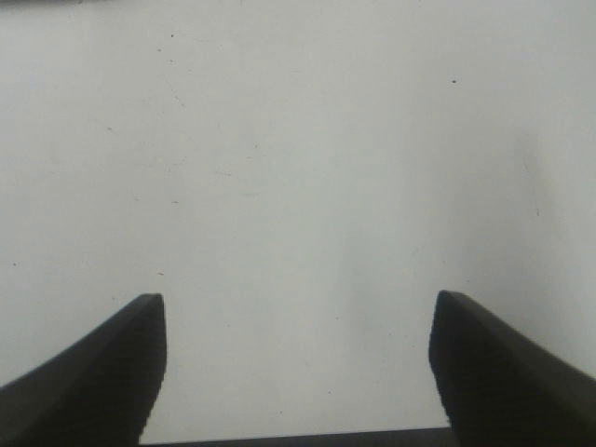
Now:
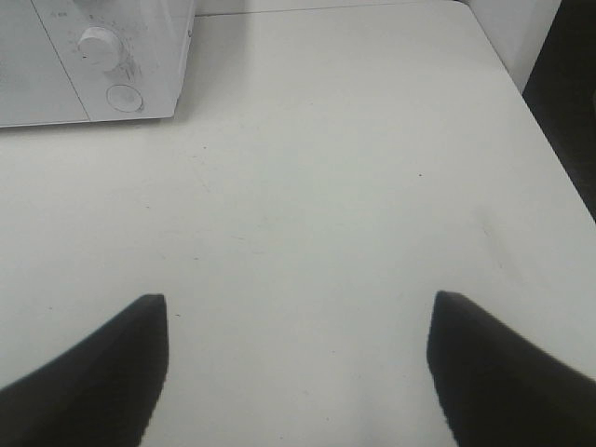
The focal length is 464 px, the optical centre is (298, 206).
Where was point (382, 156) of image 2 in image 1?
[406, 52]
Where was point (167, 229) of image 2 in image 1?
[135, 161]
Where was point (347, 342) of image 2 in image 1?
[352, 309]
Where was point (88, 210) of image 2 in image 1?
[35, 133]
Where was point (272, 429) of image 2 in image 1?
[269, 406]
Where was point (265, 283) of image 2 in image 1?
[258, 236]
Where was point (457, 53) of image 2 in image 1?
out of view
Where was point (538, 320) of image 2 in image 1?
[570, 284]
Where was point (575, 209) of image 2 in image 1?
out of view
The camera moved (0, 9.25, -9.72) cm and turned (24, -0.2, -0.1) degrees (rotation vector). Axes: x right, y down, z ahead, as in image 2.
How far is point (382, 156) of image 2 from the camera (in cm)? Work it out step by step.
Match in image 1: (406, 52)
Lens distortion: small
With the camera's turn undone = (406, 52) rotated by (-24, 0.2, 0.1) degrees = (403, 252)
Disparity in y = 252 - 156 = 96 px
Pixels from centre = 252 - 206 = 46 px
Depth = (focal length · move down - pixels from centre · move ahead) / disparity = (464 · 9.25 - 46 · (-9.72)) / 96 = (4292 - (-447.12)) / 96 = 4739.12 / 96 = 49.4 cm
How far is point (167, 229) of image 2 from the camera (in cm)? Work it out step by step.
Match in image 1: (135, 161)
Lens distortion: small
With the camera's turn undone = (135, 161) rotated by (-24, 0.2, 0.1) degrees = (129, 361)
Disparity in y = 361 - 229 = 132 px
Pixels from centre = 361 - 206 = 155 px
Depth = (focal length · move down - pixels from centre · move ahead) / disparity = (464 · 9.25 - 155 · (-9.72)) / 132 = (4292 - (-1506.6)) / 132 = 5798.6 / 132 = 43.9 cm
